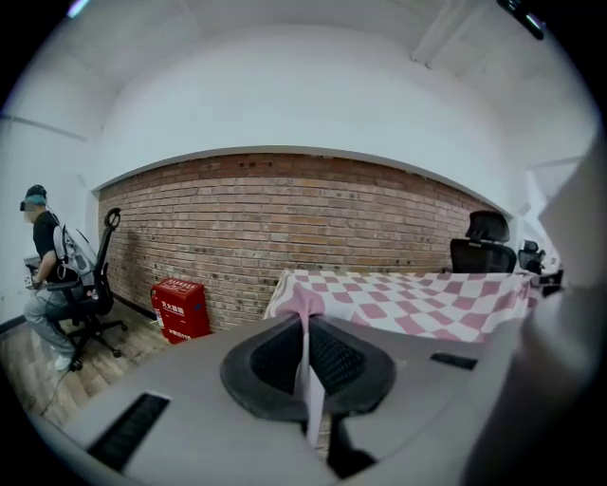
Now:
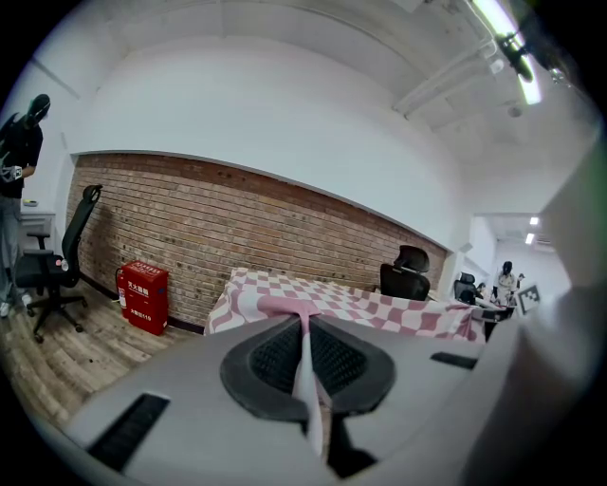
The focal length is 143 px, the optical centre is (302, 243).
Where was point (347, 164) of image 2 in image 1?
[389, 122]
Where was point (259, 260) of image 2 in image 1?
[305, 257]
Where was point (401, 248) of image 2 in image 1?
[472, 216]
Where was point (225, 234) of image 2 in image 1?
[260, 233]
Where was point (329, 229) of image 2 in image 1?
[384, 205]
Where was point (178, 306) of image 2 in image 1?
[220, 320]
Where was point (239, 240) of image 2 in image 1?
[278, 236]
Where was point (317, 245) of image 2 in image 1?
[373, 227]
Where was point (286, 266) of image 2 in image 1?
[339, 259]
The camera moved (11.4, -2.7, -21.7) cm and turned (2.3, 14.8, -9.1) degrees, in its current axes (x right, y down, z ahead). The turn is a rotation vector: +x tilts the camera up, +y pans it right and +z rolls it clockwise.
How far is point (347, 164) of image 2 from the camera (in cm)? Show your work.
In image 1: (389, 122)
Lens distortion: too large to triangulate
Depth ~ 107.7 cm
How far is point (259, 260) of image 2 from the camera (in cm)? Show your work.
In image 1: (305, 257)
Lens distortion: small
Without the rotation = (305, 257) rotated by (-2.3, -14.8, 9.1) degrees = (265, 261)
Parallax in x = 265 - 259 = 6 px, too small to triangulate
Depth ~ 110.6 cm
